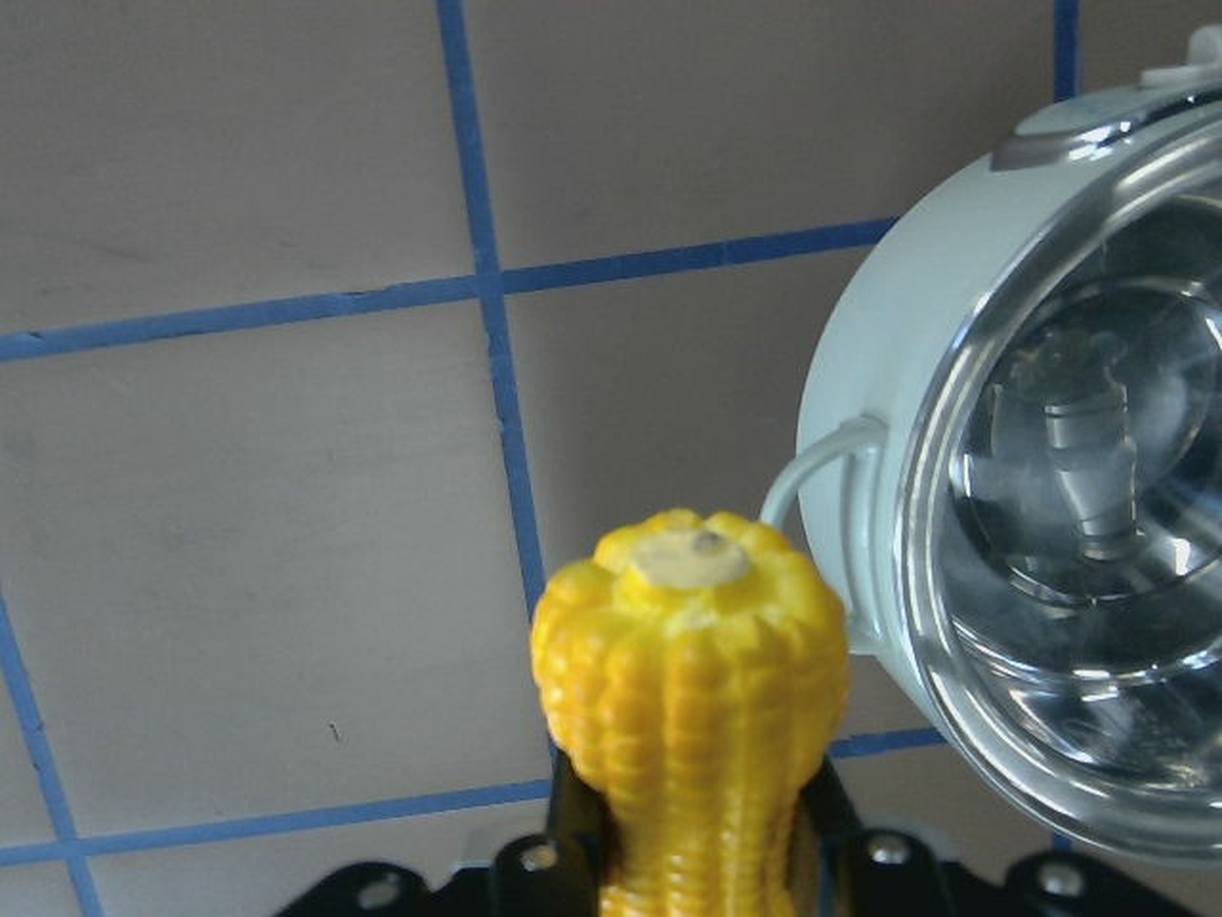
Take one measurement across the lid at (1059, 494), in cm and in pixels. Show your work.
Physical size ≈ 18.9 cm
Edge pixels: (1059, 218), (1059, 828)
Apparent size = 828 − 218 = 610 px
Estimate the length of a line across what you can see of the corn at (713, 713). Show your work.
Physical size ≈ 4.5 cm
Edge pixels: (545, 713), (841, 713)
Apparent size = 841 − 545 = 296 px
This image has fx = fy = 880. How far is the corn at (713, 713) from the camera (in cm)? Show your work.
Depth = focal length × physical size / apparent size = 880 × 4.5 / 296 = 13.4 cm
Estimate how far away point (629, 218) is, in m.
0.36
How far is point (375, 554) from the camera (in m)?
0.39
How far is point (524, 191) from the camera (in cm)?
35.5
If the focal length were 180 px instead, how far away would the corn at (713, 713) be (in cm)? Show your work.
Depth = focal length × physical size / apparent size = 180 × 4.5 / 296 = 2.7 cm
